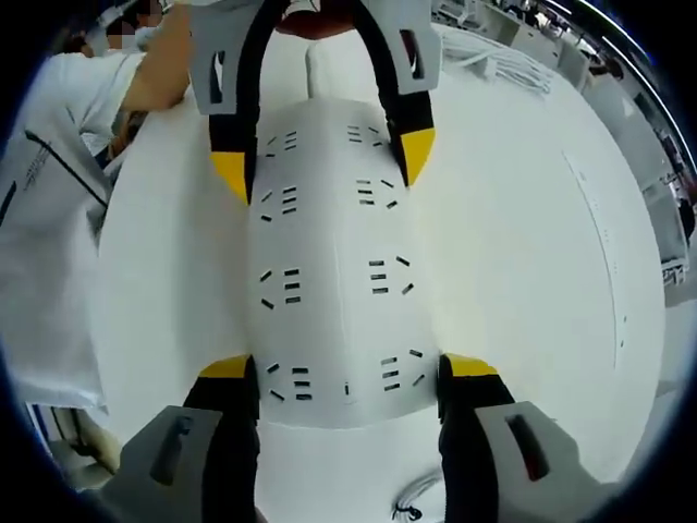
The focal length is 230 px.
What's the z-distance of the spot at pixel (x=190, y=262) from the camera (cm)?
Its depth is about 13.7 centimeters.
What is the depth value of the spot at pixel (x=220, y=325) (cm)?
About 12.6 centimeters from the camera.
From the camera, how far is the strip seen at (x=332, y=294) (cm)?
It's 10.1 centimeters away.
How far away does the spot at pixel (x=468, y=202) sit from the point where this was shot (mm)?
About 149 millimeters.
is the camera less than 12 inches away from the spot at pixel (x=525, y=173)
Yes
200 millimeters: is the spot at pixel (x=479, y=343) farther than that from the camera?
No
